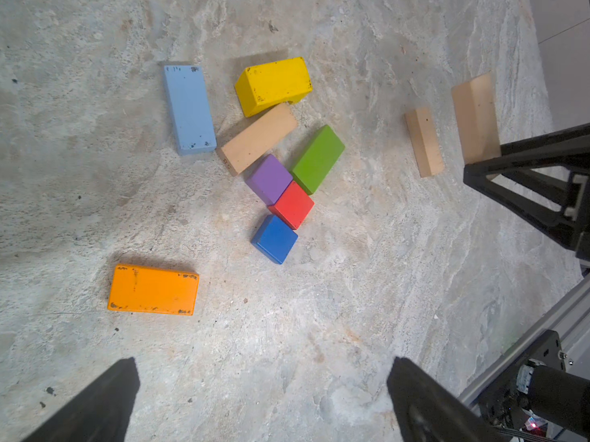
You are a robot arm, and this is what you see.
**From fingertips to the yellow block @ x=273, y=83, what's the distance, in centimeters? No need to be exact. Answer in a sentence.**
The yellow block @ x=273, y=83 sits 20 cm from the gripper's fingertips.

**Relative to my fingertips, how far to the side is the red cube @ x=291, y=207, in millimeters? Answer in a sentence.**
The side offset from the fingertips to the red cube @ x=291, y=207 works out to 28 mm right.

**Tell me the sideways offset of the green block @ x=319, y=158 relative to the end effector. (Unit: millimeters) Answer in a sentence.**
The side offset from the fingertips to the green block @ x=319, y=158 works out to 55 mm right.

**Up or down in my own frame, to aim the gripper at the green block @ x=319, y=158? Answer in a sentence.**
In the gripper's frame, pointing straight at the green block @ x=319, y=158 requires the gripper to move up.

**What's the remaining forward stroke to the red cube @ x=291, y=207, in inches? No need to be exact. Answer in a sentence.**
Counting only the direction the gripper points, the red cube @ x=291, y=207 is ahead of the jaw tips by 6 in.

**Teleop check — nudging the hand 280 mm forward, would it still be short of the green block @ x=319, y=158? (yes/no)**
No.

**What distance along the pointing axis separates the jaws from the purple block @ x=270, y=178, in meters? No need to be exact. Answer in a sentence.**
Depth-wise, along the approach, the purple block @ x=270, y=178 lies in front of the fingers by 0.16 m.

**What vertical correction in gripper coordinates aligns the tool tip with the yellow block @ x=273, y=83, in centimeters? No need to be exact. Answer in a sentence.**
The gripper's vertical error to the yellow block @ x=273, y=83, expressed in its own frame, is 8 cm up.

